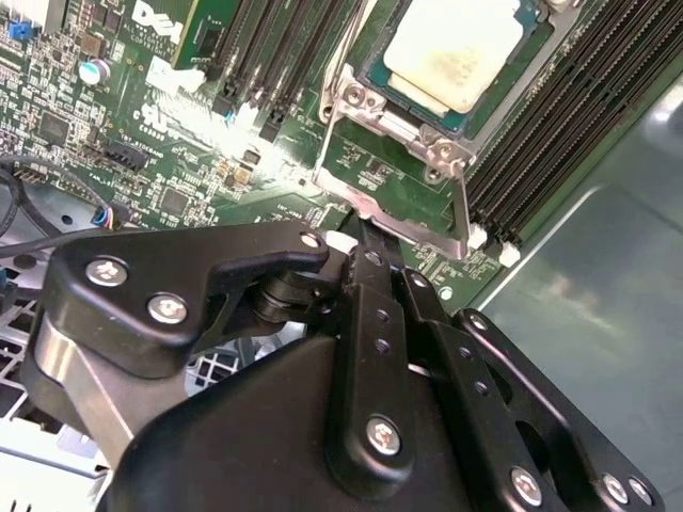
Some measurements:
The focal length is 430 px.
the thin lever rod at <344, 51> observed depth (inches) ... 6.6
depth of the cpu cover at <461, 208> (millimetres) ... 193
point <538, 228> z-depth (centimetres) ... 20.9
